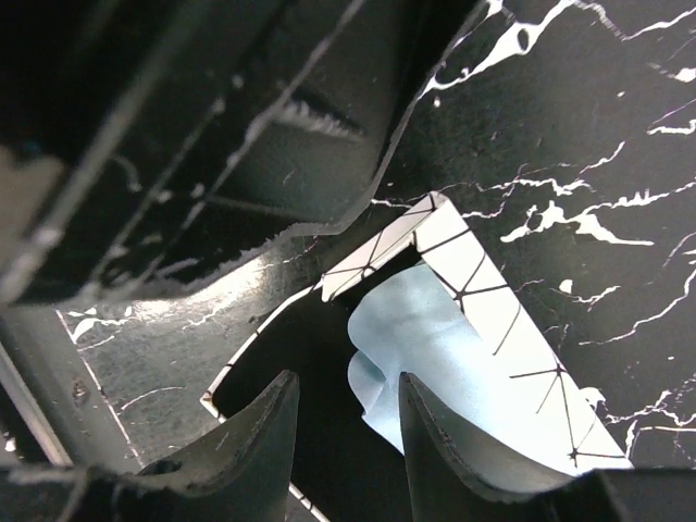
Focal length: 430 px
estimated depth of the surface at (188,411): 69 mm
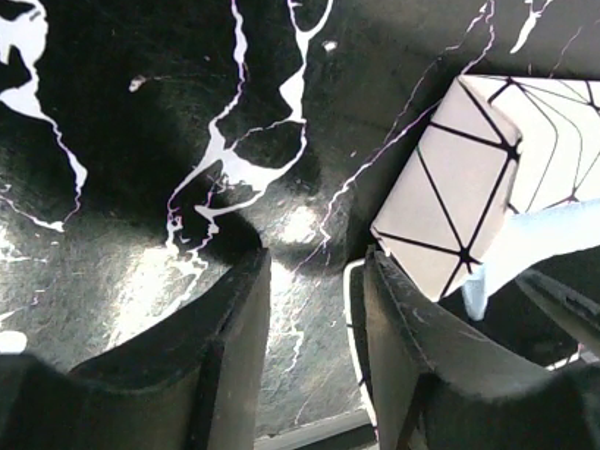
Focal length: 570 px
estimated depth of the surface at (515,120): 126 mm
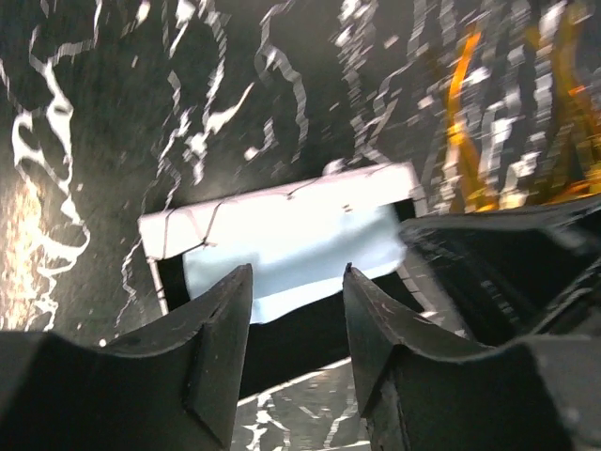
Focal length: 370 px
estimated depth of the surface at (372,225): 238 mm
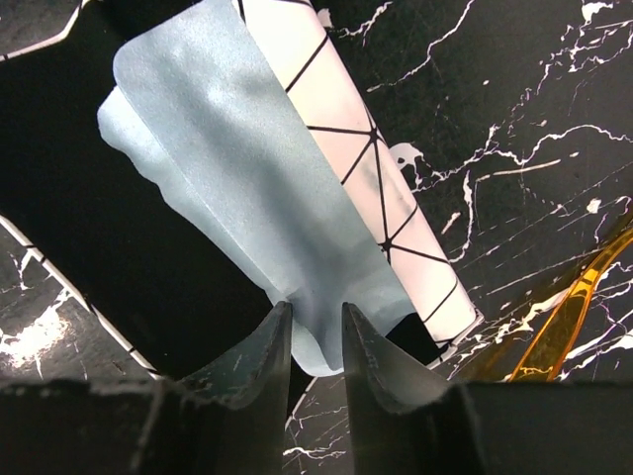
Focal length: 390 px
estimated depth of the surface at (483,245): 167 mm
